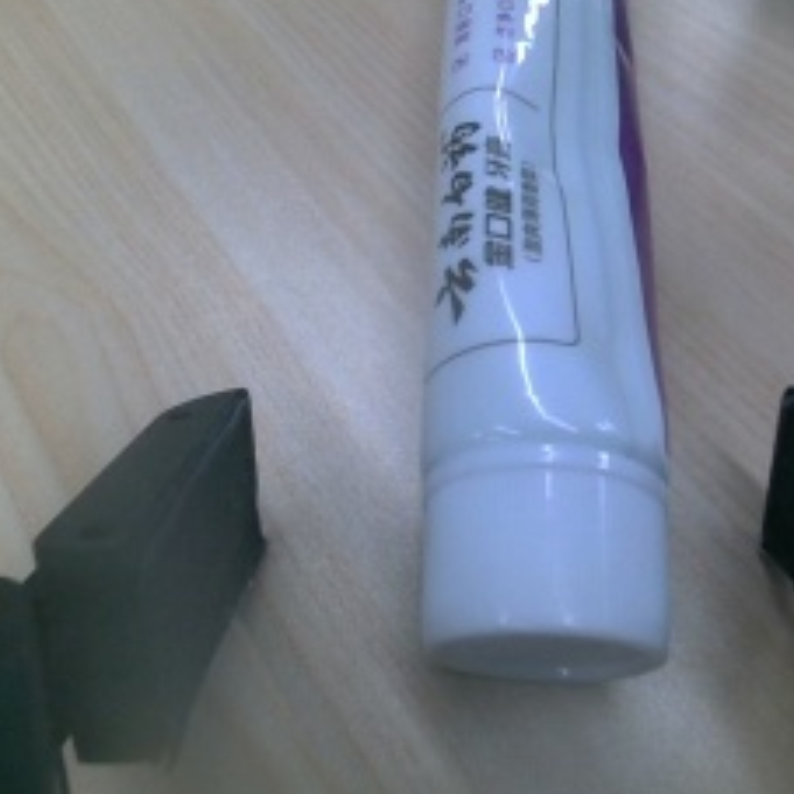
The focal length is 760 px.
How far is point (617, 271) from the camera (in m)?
0.098
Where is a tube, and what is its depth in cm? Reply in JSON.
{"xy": [543, 421], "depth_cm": 8.3}
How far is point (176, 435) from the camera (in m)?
0.079
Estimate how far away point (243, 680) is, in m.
0.097
